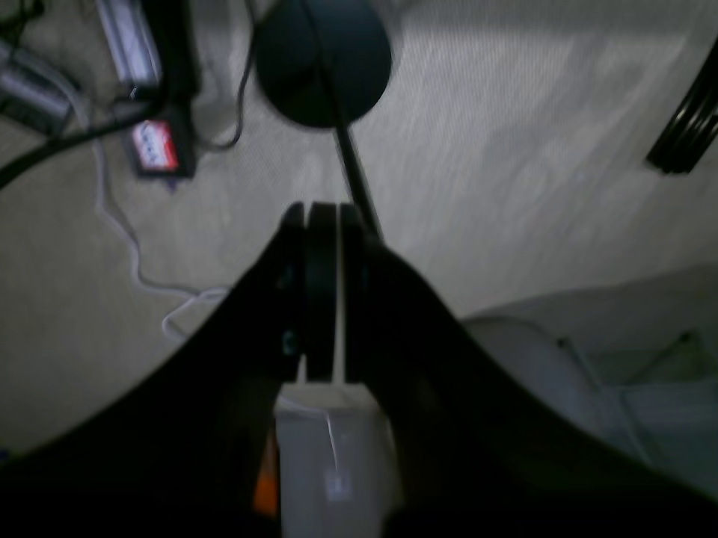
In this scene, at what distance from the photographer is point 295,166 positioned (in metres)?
0.294

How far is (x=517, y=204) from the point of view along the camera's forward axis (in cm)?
32.5

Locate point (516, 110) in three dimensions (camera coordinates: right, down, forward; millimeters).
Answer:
(101, -102, 273)

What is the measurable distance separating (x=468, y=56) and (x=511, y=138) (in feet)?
0.221

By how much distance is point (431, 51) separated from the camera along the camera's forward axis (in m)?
0.240

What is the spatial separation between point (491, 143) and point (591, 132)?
0.070 meters

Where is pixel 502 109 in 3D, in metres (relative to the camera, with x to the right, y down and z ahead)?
(0.091, -0.103, 0.270)

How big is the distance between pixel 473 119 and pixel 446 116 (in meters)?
0.018

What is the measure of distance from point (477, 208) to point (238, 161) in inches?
7.21

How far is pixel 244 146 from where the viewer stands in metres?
0.278

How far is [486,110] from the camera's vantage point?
0.270 meters

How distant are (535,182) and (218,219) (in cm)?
24.2

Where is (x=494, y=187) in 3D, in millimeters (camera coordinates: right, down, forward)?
(100, -60, 313)

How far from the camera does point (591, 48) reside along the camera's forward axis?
252 mm

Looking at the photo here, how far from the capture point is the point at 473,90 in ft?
0.853

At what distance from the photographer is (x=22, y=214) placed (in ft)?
0.936

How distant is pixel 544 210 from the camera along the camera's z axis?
333mm

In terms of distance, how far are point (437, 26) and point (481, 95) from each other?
0.052m
